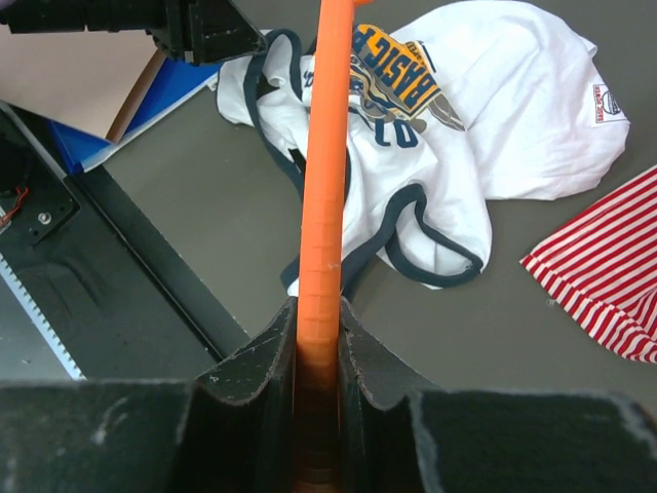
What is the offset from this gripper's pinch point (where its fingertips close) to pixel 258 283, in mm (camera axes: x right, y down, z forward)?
(-69, 15, 267)

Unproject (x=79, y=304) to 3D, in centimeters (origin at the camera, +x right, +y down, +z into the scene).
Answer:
(-27.1, 5.9, 43.4)

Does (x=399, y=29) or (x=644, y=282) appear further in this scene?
(x=399, y=29)

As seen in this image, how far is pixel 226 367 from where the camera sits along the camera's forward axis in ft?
0.273

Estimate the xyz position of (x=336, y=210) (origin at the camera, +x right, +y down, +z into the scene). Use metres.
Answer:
(0.002, -0.010, 0.102)

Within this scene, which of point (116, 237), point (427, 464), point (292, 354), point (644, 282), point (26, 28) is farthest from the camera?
point (116, 237)

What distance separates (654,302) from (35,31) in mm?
528

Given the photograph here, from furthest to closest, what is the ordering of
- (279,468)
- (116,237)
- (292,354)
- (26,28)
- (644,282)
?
(116,237) > (644,282) > (26,28) > (292,354) > (279,468)

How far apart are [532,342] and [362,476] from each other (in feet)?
1.171

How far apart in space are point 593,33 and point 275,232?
0.398 m

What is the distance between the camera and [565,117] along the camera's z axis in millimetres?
352

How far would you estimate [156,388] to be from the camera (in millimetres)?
34

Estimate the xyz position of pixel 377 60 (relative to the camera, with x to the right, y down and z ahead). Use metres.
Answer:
(0.048, -0.185, 0.390)

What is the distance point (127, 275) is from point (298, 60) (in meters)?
0.293

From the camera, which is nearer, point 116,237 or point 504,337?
point 504,337

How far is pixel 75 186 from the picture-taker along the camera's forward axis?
0.473 metres

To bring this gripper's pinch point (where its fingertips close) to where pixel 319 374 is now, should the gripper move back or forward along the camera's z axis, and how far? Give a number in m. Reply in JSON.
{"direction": "back", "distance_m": 0.052}

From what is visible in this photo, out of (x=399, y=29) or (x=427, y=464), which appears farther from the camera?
(x=399, y=29)

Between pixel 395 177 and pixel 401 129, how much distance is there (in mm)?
43

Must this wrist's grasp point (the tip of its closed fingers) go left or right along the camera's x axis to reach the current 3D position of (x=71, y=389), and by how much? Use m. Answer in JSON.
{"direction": "left", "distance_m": 0.018}

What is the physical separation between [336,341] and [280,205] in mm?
342

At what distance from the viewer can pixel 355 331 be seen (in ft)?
0.348

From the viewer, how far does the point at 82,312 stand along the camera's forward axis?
1.414 feet

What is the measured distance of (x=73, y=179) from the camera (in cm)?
48.1

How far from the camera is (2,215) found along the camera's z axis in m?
0.467

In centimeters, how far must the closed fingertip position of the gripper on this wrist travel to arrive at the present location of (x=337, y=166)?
6.2

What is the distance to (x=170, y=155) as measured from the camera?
1.521 feet
